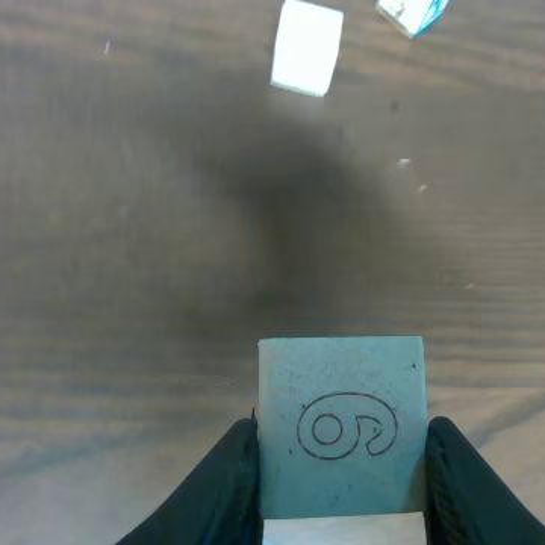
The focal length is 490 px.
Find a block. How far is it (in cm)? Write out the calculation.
Pixel: (341, 417)
Edge pixels: (340, 337), (345, 514)
Apparent size = sqrt((345 - 340)^2 + (514 - 337)^2) = 177 px
Real size: about 3.0 cm
Depth = focal length * real size / apparent size = 490 * 3.0 / 177 = 8.3 cm
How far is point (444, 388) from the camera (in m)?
0.23
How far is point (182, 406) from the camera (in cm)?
20.7
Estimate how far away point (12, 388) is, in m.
0.20
